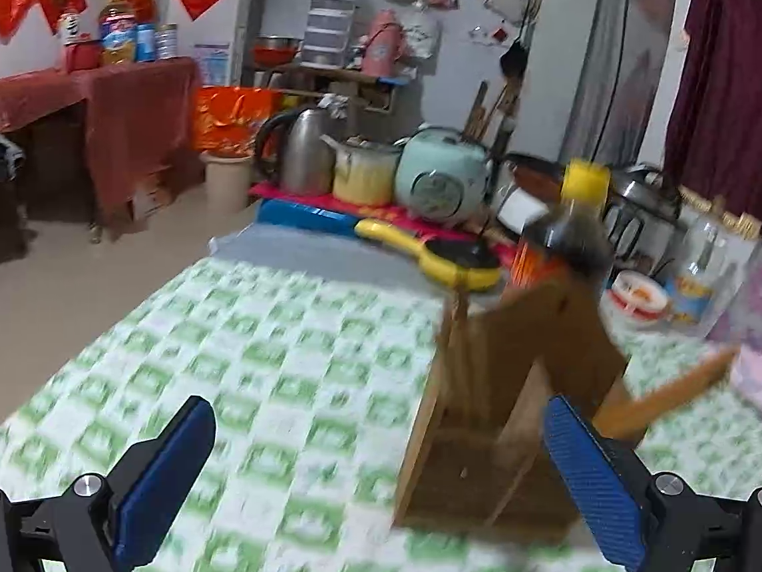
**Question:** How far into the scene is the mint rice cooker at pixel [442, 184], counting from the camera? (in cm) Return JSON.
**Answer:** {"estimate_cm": 88.8}

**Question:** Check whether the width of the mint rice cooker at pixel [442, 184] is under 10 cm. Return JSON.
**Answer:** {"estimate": false}

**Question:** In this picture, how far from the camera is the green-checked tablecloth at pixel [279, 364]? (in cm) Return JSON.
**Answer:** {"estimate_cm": 41.9}

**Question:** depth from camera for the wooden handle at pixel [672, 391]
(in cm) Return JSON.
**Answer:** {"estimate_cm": 19.2}

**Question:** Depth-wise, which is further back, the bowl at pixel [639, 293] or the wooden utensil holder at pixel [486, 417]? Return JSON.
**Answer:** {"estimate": "bowl"}

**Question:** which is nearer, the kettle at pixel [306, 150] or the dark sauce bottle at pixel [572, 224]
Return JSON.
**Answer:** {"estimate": "dark sauce bottle"}

